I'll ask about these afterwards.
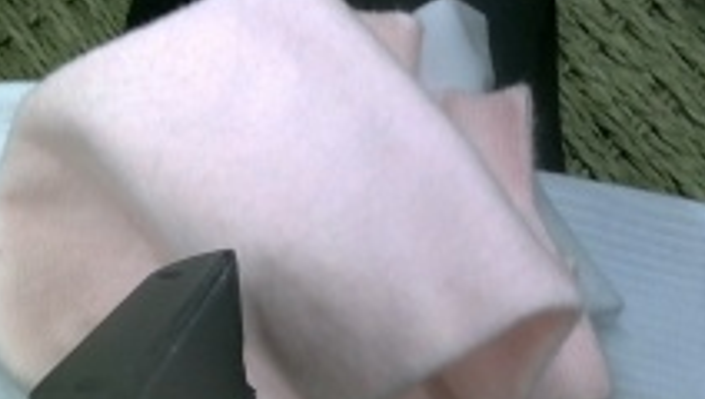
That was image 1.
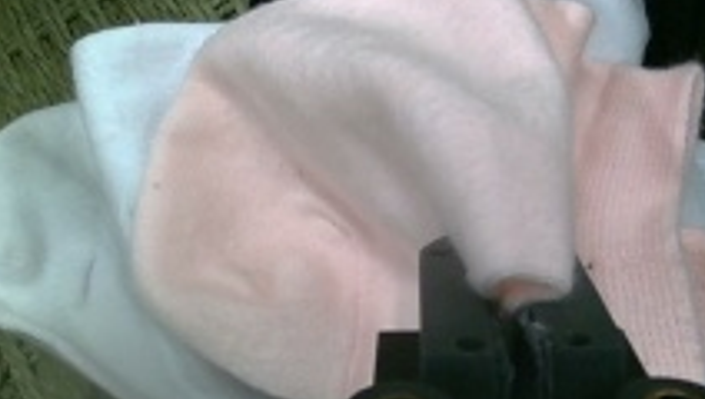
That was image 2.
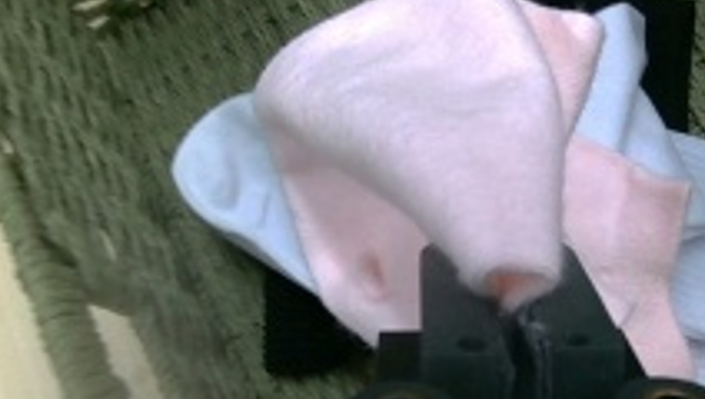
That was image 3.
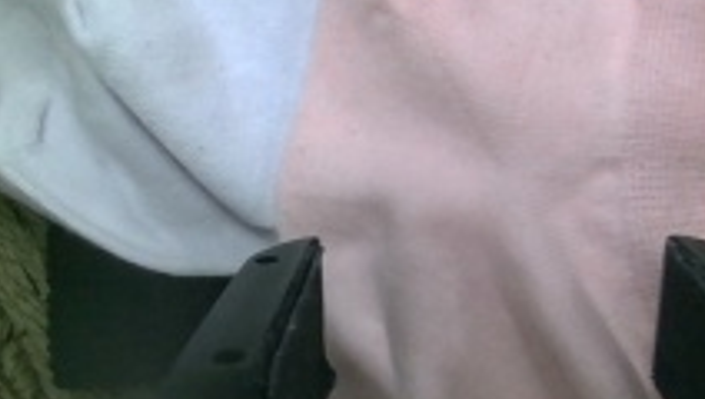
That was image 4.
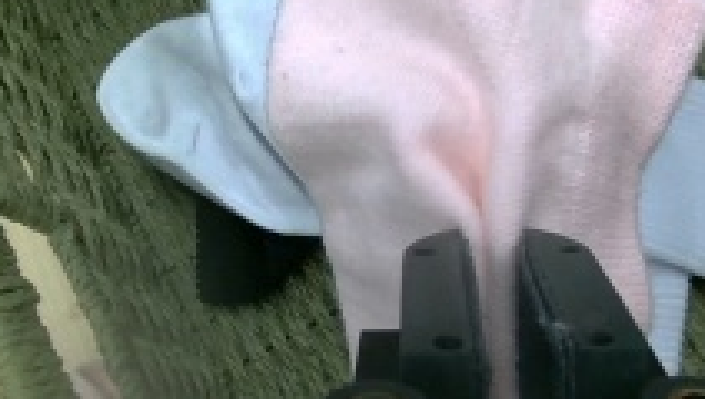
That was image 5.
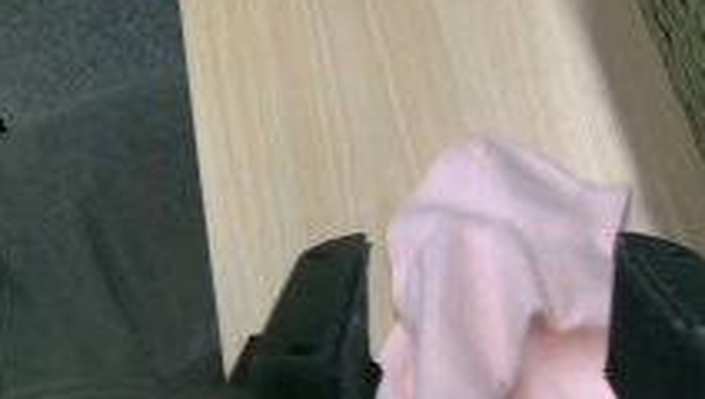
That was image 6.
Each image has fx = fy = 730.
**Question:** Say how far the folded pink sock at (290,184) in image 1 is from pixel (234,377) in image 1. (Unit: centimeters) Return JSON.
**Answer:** {"estimate_cm": 4}

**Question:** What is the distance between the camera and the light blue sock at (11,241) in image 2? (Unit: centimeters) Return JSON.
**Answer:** {"estimate_cm": 17}

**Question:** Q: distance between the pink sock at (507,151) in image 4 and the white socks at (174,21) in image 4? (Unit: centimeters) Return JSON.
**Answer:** {"estimate_cm": 7}

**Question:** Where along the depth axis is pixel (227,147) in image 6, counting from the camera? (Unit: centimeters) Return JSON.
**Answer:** {"estimate_cm": 30}

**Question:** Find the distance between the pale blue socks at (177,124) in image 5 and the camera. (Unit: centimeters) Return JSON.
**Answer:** {"estimate_cm": 26}

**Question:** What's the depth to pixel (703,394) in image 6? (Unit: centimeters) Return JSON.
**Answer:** {"estimate_cm": 7}

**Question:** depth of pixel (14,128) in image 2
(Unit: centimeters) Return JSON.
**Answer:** {"estimate_cm": 17}

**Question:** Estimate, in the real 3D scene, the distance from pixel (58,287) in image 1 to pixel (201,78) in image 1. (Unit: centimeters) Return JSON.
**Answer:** {"estimate_cm": 5}

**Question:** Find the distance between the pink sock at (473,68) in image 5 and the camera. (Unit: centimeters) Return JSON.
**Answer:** {"estimate_cm": 10}

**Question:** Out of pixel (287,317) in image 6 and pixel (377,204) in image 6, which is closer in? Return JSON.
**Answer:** {"estimate": "pixel (287,317) in image 6"}

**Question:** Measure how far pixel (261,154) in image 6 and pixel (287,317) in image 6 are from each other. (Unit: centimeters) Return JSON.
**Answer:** {"estimate_cm": 21}

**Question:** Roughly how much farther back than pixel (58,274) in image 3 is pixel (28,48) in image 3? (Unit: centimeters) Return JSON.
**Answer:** {"estimate_cm": 7}

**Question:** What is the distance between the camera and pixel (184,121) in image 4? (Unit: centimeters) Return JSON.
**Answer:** {"estimate_cm": 14}

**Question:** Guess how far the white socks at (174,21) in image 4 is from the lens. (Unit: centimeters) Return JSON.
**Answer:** {"estimate_cm": 14}

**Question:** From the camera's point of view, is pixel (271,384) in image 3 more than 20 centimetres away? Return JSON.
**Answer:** {"estimate": true}

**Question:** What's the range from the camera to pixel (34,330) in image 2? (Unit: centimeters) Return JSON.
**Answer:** {"estimate_cm": 16}

